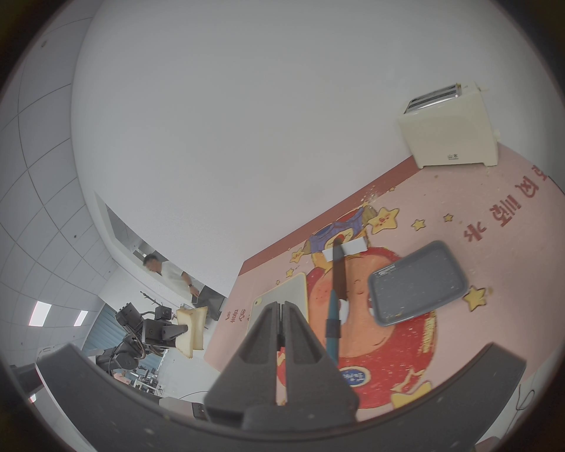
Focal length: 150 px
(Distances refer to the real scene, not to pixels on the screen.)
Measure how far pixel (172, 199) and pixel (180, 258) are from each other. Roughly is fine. approx 28 inches
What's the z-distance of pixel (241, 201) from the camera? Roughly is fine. It's 25 inches away.
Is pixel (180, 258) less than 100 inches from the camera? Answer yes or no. Yes.
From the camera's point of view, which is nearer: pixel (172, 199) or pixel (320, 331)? Pixel (320, 331) is nearer the lens.
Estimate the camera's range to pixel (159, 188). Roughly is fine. Approximately 27 inches.
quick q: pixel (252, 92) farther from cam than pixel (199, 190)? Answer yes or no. No.
